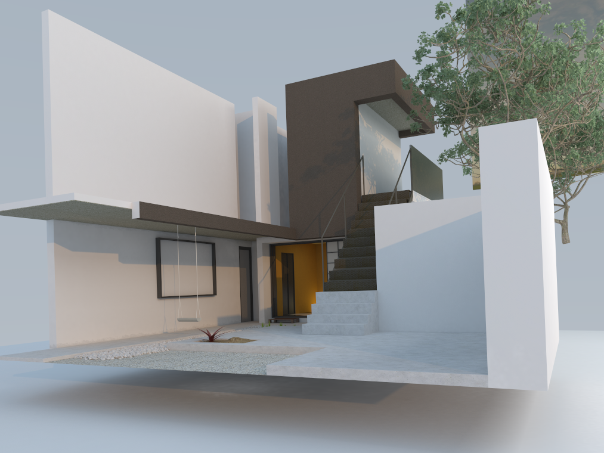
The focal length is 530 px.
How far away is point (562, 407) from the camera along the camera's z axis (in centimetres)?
634

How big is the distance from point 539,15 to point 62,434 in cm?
2288

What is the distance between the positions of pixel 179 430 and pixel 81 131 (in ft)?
20.3

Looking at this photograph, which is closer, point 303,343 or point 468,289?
point 303,343

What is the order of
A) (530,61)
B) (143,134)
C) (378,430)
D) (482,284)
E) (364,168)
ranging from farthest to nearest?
(364,168) > (143,134) > (530,61) > (482,284) > (378,430)

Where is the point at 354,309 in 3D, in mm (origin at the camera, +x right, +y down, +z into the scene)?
(922, 1458, 9151)

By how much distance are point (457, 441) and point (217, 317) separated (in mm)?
8534

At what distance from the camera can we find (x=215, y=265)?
12777 millimetres

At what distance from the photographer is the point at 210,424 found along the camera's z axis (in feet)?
20.0

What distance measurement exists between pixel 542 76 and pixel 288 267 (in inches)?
303

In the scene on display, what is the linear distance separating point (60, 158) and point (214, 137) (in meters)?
4.69

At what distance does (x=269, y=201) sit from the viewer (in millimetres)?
13951

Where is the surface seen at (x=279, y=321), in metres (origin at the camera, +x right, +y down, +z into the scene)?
(-0.59, 2.45, 13.42)

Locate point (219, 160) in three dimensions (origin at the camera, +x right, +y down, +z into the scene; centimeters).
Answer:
(-209, -165, 1350)

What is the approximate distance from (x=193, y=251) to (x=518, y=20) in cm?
791

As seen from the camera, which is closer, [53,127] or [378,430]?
[378,430]

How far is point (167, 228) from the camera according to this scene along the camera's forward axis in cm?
1086

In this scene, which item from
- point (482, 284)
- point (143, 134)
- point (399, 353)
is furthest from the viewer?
point (143, 134)

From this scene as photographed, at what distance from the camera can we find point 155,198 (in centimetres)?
1130

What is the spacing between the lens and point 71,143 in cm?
954

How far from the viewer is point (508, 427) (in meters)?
5.53

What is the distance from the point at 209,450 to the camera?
505cm

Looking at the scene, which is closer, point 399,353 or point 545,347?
point 545,347
